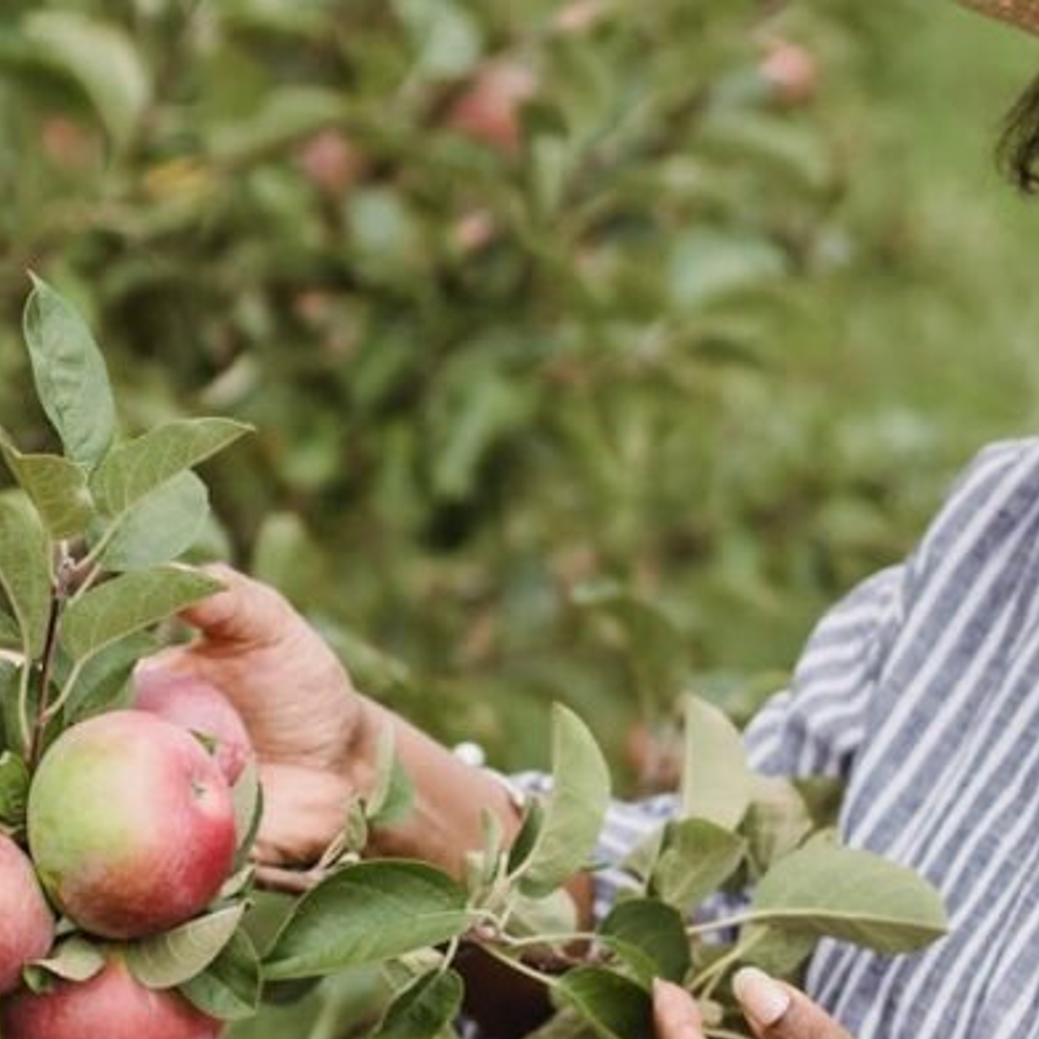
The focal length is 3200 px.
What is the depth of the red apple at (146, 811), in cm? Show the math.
Edges: (132, 708), (132, 940)
True size ≈ 9.2 cm
Size in pixels = 940 - 708 = 232 px
Distance from the camera = focal length · true size / size in pixels = 3200 · 9.2 / 232 = 126.9 cm
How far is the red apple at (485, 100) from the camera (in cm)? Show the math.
Edges: (515, 62), (482, 141)
True size ≈ 6.3 cm
Size in pixels = √((515 - 482)² + (141 - 62)²) = 86 px
Distance from the camera = focal length · true size / size in pixels = 3200 · 6.3 / 86 = 234.4 cm
